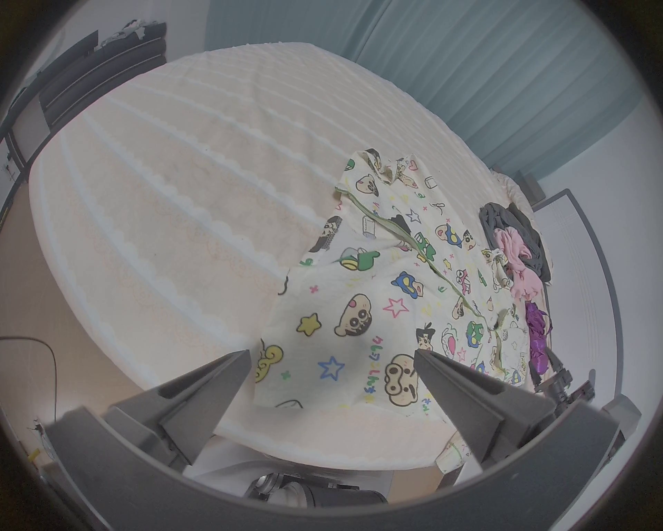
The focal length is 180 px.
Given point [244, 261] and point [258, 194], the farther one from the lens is point [258, 194].
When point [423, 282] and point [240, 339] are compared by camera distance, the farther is point [423, 282].
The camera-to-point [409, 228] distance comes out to 10.0 inches.
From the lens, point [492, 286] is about 12.2 inches away.
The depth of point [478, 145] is 38.0 inches.
